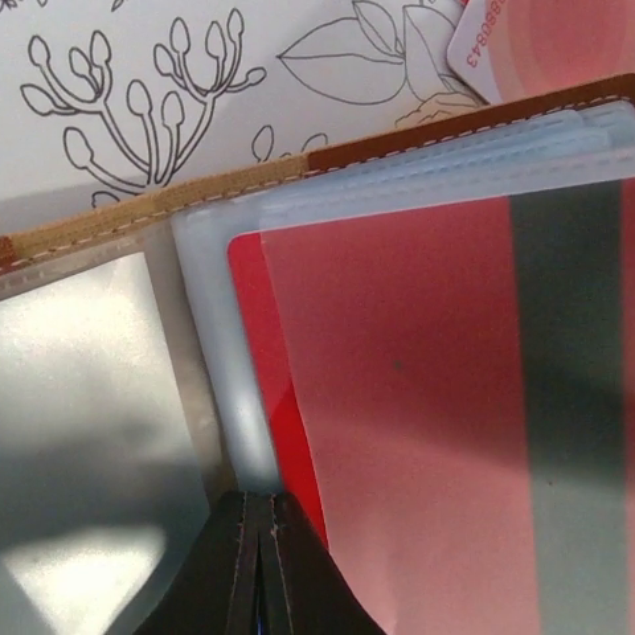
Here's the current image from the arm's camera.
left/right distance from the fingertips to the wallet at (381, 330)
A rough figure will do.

17 millimetres right

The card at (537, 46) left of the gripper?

No

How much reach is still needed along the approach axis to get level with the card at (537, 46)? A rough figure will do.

55 millimetres

